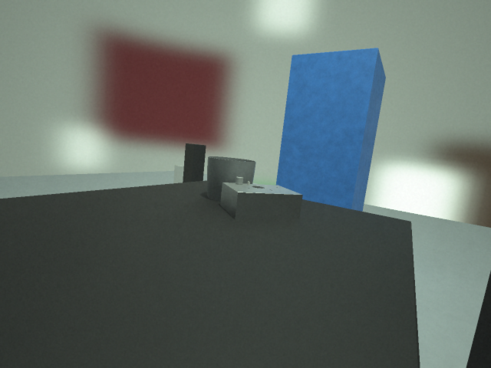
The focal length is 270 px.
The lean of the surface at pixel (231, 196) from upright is 0°.
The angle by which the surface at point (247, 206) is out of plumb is 0°.
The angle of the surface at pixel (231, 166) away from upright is 1°.
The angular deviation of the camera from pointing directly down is 82°.
